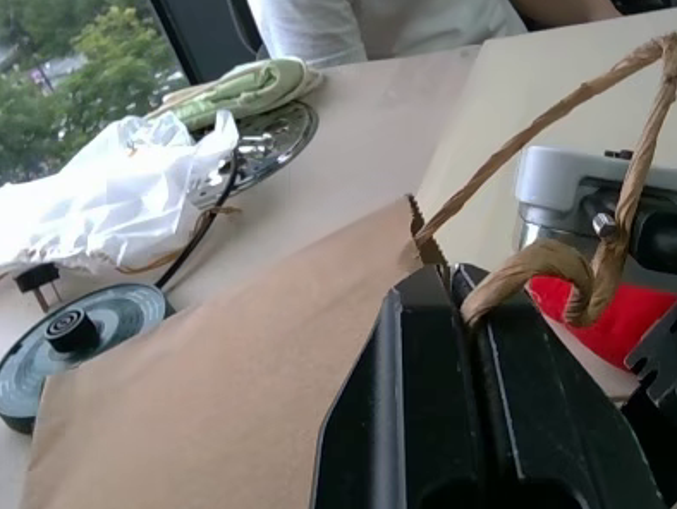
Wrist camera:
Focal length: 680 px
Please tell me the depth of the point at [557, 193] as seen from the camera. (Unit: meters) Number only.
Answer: 0.133
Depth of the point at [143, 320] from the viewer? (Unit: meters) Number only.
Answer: 0.447
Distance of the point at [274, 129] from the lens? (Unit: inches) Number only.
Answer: 26.3
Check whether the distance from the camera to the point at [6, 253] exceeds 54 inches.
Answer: no
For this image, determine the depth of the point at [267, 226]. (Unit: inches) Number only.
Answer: 20.3
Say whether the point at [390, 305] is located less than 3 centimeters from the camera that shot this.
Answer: no
